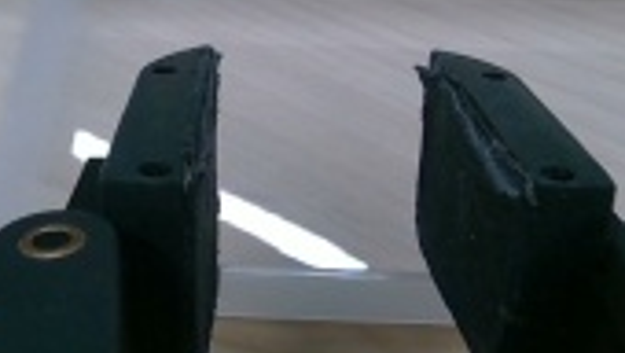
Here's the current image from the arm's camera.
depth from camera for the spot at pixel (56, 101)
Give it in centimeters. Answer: 14.1 centimeters
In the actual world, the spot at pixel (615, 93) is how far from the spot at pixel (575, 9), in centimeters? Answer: 2.1 centimeters
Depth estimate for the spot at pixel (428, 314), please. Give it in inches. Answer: 5.0 inches
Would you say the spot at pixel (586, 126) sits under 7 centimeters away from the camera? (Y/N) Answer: N
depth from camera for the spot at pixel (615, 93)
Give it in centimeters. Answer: 15.1 centimeters
